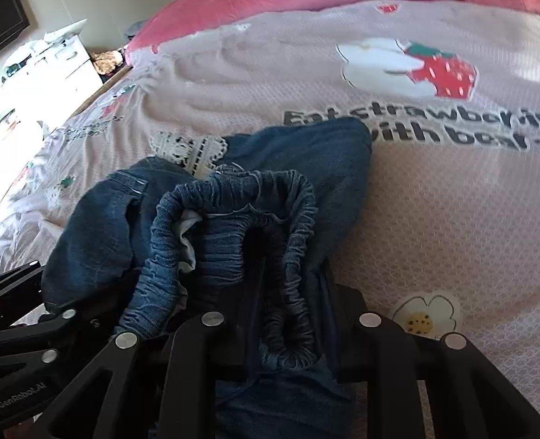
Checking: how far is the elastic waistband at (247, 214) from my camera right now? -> The camera is 108 mm from the elastic waistband at (247, 214).
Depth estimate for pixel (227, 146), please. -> 199 mm or so.
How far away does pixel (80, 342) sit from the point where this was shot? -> Around 89 mm.
